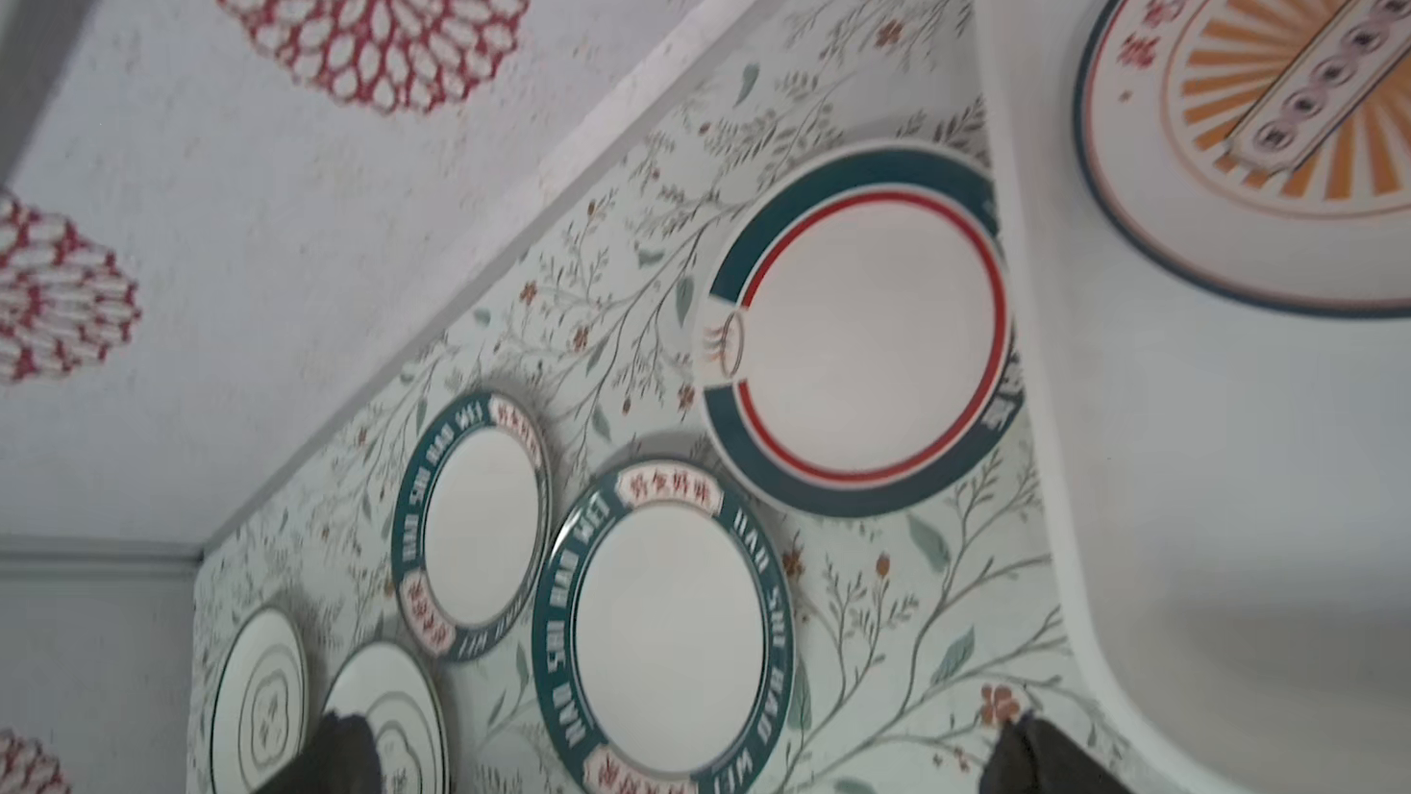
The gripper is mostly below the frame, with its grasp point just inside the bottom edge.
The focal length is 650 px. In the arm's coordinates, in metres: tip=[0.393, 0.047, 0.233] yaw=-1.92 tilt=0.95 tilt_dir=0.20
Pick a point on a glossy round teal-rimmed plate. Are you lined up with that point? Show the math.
Glossy round teal-rimmed plate: pixel (661, 611)
Going straight down, the gripper lands at: (1020, 669)
Gap right in the image ≈ -0.190 m
Gap up in the image ≈ 0.021 m
Image right, in the arm's axes = (cos(yaw), sin(yaw)) = (cos(-1.92), sin(-1.92)) = (-0.342, -0.940)
Image up, in the arm's axes = (-sin(yaw), cos(yaw)) = (0.940, -0.342)
Move = gap right × image right + gap up × image up = -0.190 × (-0.342, -0.940) + 0.021 × (0.940, -0.342) = (0.085, 0.171) m
New position = tip + move = (0.393, 0.047) + (0.085, 0.171) = (0.478, 0.218) m
Length of the move = √(0.085² + 0.171²) = 0.191 m
Lined up (within 0.02 m)? 0.191 ≥ 0.02, so no
